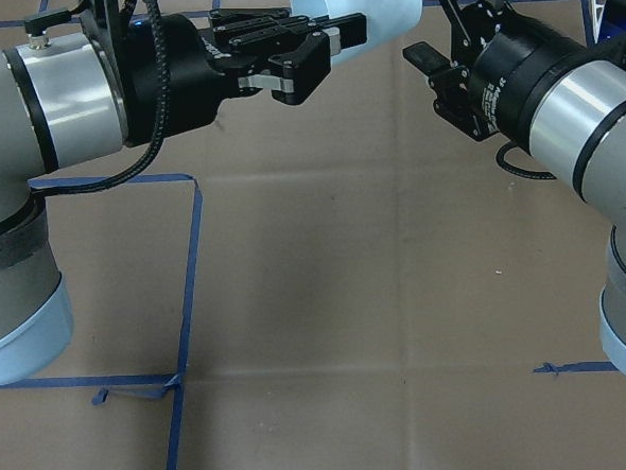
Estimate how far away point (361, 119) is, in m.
0.913
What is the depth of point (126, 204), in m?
0.885
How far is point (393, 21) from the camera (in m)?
0.561
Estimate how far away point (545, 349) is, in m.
0.789
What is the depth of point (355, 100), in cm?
93.0
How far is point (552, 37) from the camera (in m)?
0.458
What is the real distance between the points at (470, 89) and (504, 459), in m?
0.434
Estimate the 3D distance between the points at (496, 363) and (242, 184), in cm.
36.0
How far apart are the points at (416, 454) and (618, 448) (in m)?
0.202
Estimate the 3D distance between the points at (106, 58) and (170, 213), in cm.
47.4
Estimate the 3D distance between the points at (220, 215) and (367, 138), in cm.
19.9
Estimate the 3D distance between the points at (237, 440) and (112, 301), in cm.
21.3
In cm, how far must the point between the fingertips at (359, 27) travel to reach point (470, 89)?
11.0
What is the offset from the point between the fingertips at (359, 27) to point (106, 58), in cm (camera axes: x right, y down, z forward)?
-14.0, 4.3, -12.0
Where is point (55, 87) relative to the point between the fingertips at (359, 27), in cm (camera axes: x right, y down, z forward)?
-16.3, 6.1, -13.3
